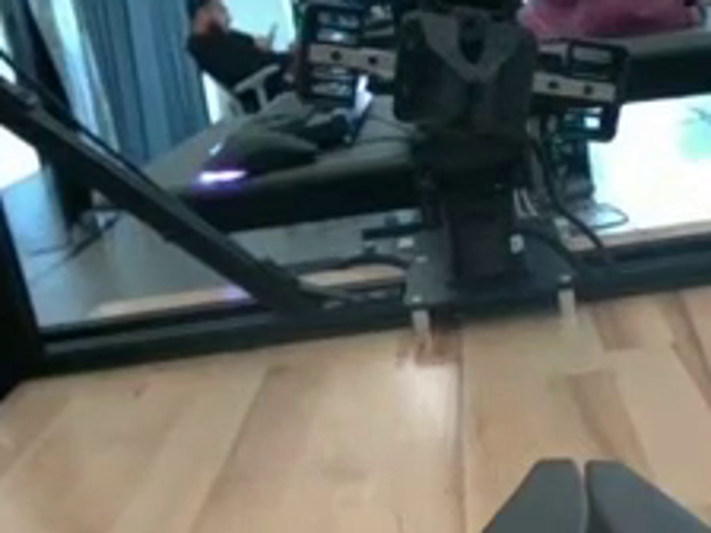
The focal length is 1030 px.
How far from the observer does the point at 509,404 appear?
597mm

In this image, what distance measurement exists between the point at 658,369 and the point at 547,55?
19.6 cm

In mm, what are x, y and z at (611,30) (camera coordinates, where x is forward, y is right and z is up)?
(1119, 282, 258)

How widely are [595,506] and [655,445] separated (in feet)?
1.48

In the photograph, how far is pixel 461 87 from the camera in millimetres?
544

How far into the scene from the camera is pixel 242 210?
3.417ft

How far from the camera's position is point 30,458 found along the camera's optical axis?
0.65 metres

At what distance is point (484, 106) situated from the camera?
547mm

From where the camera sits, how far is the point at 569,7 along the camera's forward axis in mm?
1135

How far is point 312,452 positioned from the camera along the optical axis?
23.05 inches

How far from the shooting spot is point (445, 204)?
751mm

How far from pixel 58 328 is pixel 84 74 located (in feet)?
13.69

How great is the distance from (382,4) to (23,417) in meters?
0.37

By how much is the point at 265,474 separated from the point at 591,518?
496mm

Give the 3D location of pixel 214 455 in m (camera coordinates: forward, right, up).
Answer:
(0.605, -0.079, -0.110)

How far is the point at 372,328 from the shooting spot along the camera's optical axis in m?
0.77

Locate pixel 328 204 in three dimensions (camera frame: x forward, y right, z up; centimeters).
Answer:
(105.0, -2.3, 6.0)
